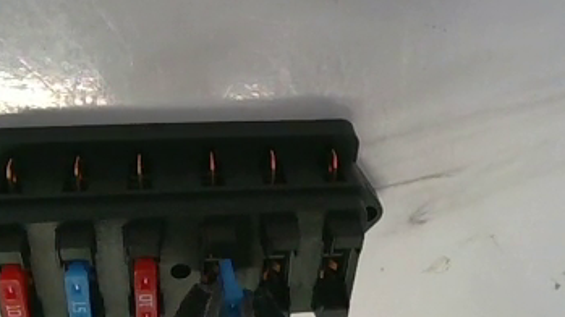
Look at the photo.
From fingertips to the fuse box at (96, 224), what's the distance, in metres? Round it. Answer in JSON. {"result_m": 0.03}
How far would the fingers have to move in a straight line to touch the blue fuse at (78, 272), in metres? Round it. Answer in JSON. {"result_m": 0.03}
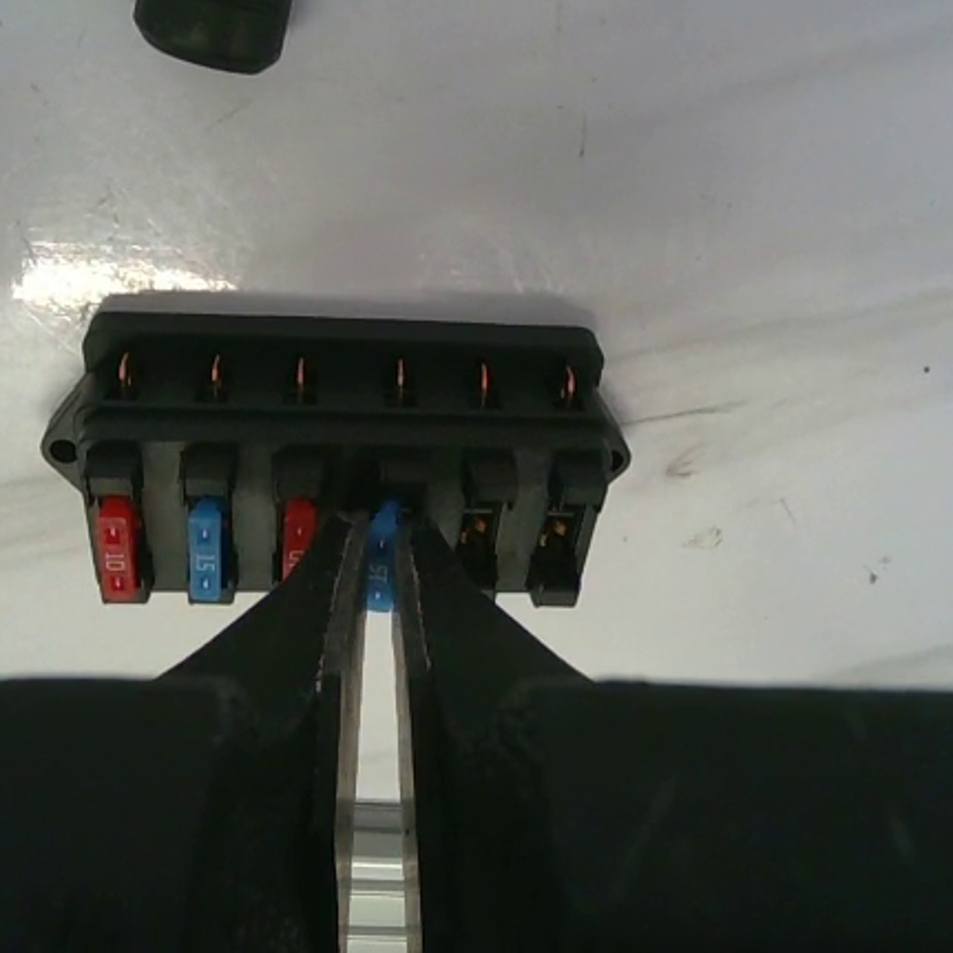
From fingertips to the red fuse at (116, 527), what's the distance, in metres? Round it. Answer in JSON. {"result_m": 0.04}
